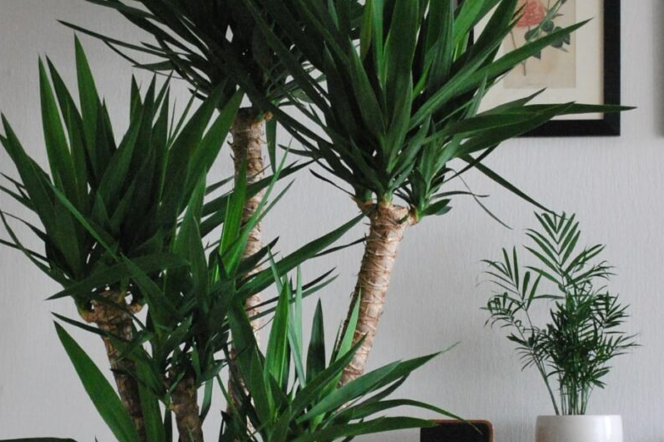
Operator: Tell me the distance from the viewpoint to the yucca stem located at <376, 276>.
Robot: roughly 1.9 metres
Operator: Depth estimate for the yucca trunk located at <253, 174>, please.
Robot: roughly 2.0 metres
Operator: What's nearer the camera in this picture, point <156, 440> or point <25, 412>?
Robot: point <156, 440>
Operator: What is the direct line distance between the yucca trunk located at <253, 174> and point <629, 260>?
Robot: roughly 0.7 metres
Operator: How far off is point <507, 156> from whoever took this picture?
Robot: roughly 2.4 metres
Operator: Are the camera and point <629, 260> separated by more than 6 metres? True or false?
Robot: false
